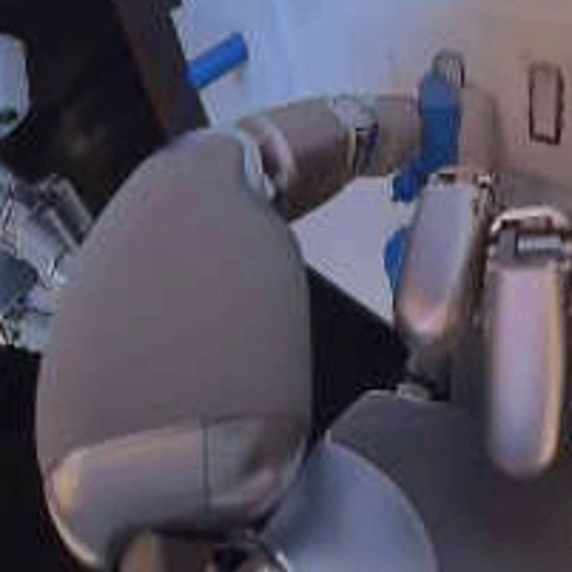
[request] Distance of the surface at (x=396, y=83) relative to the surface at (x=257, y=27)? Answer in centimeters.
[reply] Estimated: 9.8 centimetres.
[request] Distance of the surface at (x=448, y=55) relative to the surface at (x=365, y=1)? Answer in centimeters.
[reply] Estimated: 4.1 centimetres.
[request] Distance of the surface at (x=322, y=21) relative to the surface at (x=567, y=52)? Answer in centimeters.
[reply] Estimated: 11.0 centimetres.
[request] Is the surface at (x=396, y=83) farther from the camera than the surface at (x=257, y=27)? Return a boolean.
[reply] False
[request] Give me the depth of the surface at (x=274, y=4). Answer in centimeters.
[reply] 17.9 centimetres, roughly.
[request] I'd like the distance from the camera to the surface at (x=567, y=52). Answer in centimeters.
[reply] 8.5 centimetres.
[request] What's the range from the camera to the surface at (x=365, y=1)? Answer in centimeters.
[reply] Its depth is about 13.4 centimetres.
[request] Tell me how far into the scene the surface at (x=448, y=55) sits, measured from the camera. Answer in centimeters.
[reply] Around 11.7 centimetres.
